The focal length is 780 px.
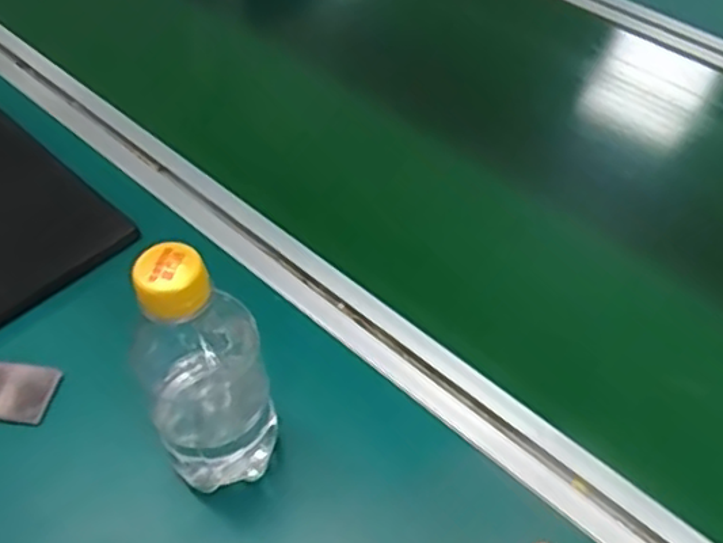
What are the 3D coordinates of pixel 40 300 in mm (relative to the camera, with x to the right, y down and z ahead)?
(-210, 19, 517)

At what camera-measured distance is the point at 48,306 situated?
0.513m

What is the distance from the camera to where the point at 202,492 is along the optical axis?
0.428 m

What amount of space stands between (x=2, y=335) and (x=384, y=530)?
27.2cm

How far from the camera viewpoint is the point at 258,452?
429 mm

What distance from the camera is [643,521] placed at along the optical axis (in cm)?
42.2

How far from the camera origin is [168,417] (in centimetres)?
42.3

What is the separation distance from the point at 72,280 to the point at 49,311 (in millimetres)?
30

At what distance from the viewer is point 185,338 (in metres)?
0.419

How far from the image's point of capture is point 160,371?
41.7 cm

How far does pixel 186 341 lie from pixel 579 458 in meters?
0.231

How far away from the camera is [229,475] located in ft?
1.390

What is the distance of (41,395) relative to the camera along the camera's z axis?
0.466 meters

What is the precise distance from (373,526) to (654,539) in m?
0.165

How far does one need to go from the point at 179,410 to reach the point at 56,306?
150 millimetres

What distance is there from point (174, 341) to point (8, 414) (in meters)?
0.121

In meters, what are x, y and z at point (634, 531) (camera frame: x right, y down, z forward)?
(0.148, 0.141, 0.417)

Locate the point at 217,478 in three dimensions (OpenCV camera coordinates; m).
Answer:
(-0.077, 0.111, 0.423)
